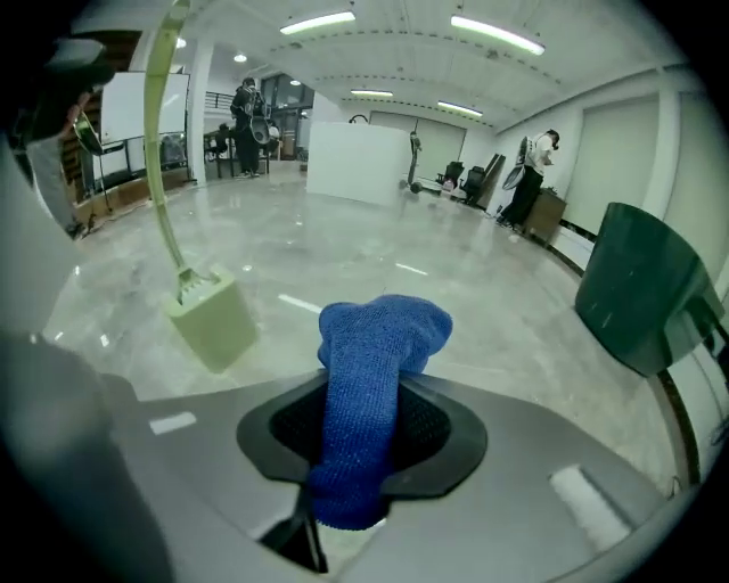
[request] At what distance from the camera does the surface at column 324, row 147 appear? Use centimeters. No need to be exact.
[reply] 107 cm
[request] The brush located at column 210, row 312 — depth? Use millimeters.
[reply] 152 mm
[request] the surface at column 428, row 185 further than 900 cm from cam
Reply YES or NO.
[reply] NO
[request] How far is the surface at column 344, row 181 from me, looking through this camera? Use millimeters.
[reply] 1181 mm
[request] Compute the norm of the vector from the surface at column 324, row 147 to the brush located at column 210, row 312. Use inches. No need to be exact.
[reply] 55 in
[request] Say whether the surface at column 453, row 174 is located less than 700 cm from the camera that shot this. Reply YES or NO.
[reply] YES
